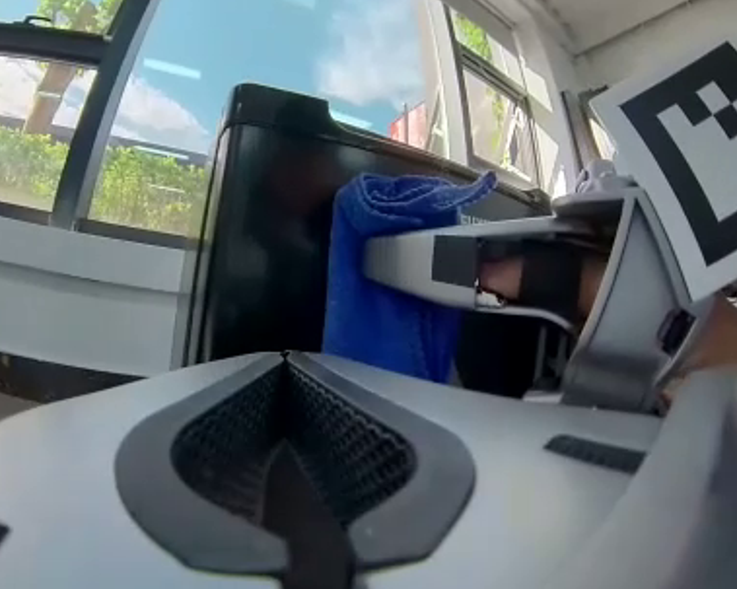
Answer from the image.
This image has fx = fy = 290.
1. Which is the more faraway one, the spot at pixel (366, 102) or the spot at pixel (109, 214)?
the spot at pixel (366, 102)
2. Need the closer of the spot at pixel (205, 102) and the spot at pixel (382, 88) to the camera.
the spot at pixel (205, 102)
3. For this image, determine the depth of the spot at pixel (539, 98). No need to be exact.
roughly 2.0 m
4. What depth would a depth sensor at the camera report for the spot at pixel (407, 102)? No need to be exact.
roughly 1.4 m
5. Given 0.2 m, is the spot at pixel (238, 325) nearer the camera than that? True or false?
true
